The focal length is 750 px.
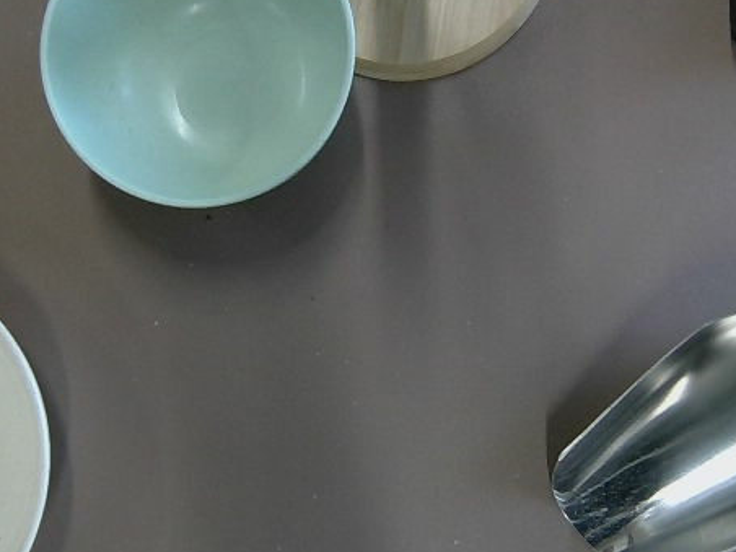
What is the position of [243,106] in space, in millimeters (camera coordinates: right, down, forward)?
(-60, -82, 370)

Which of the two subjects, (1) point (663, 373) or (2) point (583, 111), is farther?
(2) point (583, 111)

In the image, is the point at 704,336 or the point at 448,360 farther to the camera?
the point at 448,360

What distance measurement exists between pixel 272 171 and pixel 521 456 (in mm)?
180

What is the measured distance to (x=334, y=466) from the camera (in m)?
0.368

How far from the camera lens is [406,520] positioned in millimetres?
364

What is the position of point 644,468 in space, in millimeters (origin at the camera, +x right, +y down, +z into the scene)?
(127, 88, 339)

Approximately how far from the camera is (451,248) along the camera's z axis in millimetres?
369

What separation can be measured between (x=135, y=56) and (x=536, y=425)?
0.856ft

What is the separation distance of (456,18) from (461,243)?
0.109m

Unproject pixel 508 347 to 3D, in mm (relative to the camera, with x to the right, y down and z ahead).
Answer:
(69, 35, 365)

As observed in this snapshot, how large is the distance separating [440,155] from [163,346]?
0.545 feet

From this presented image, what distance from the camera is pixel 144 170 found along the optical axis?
1.127 feet

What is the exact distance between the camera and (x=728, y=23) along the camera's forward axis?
36.5 cm

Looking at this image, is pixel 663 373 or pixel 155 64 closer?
pixel 663 373

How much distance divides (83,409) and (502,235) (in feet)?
0.735

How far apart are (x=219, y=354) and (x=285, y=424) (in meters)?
0.048

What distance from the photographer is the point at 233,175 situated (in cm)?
36.1

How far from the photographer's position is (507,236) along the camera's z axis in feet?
1.205

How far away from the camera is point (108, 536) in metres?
0.374

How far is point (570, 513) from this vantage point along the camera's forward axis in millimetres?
350
